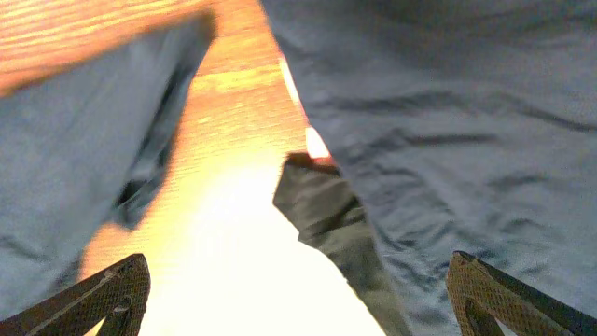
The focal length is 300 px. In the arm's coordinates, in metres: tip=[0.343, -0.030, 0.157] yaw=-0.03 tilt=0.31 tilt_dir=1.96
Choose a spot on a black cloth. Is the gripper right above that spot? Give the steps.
Black cloth: at (315, 201)
Spot straight below the gripper: (321, 183)
Gap right in the picture ≈ -0.005 m
Gap up in the picture ≈ -0.015 m
Picture right, in the arm's axes = (cos(yaw), sin(yaw)) = (cos(-0.03), sin(-0.03)) = (1.000, -0.030)
Picture up, in the arm's axes = (-sin(yaw), cos(yaw)) = (0.030, 1.000)
Move = gap right · picture right + gap up · picture up = -0.005 · (1.000, -0.030) + (-0.015) · (0.030, 1.000) = (-0.005, -0.015) m
Target = tip + move = (0.343, -0.030) + (-0.005, -0.015) = (0.338, -0.045) m
Distance to move = √((-0.005)² + (-0.015)²) = 0.016 m
Lined up (within 0.02 m)? 0.016 < 0.02, so yes
